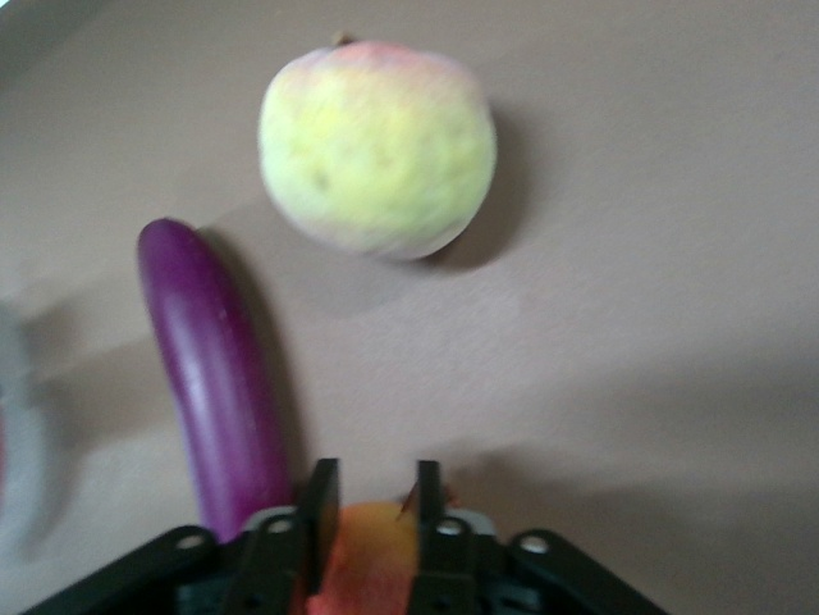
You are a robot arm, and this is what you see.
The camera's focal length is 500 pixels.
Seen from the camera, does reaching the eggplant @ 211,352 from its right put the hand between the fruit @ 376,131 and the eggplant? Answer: Yes.
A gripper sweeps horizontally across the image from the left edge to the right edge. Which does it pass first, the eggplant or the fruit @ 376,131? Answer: The eggplant.
